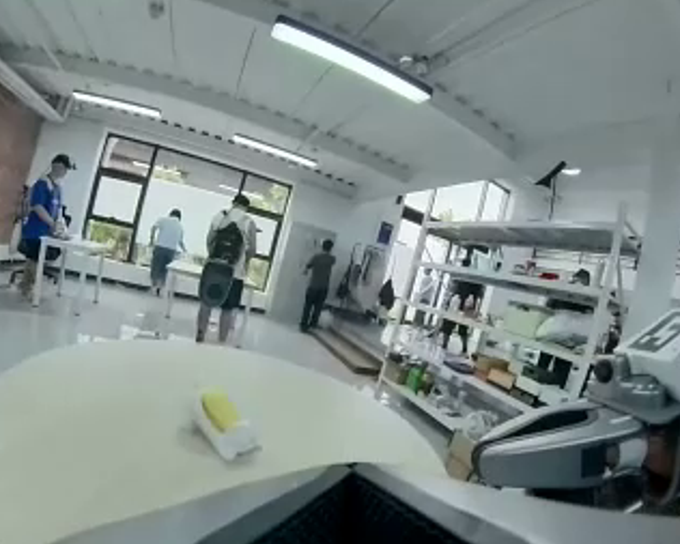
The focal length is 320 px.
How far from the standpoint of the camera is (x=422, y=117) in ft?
10.796

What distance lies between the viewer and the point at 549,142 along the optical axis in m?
2.835

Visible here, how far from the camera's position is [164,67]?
128.20 inches

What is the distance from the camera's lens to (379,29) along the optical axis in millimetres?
2164

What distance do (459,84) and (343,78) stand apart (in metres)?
1.100

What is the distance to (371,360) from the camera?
4.226m

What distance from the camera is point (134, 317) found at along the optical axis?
362.8 cm

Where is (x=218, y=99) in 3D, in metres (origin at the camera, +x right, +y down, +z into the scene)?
(-1.525, -2.214, 3.797)

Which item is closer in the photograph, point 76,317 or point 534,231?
point 534,231

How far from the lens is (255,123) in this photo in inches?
158.87

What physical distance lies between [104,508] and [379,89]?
137.91 inches

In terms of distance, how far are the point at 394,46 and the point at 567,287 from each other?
2196mm

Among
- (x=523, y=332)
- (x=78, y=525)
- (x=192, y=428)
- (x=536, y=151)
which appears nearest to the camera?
(x=78, y=525)

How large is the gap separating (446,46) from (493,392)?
8.559 ft

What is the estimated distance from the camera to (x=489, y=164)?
142.43 inches

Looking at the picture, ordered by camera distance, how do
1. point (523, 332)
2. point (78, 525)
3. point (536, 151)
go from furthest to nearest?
point (536, 151) → point (523, 332) → point (78, 525)

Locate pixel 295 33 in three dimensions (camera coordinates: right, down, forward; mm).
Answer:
(-285, -1580, 1905)

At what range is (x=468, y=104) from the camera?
280.0 cm

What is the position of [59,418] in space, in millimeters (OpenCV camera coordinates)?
(-496, 244, 426)

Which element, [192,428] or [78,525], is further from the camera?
[192,428]

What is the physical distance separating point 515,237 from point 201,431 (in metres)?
2.931

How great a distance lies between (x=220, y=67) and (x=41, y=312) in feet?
10.660

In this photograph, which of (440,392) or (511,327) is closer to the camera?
(511,327)
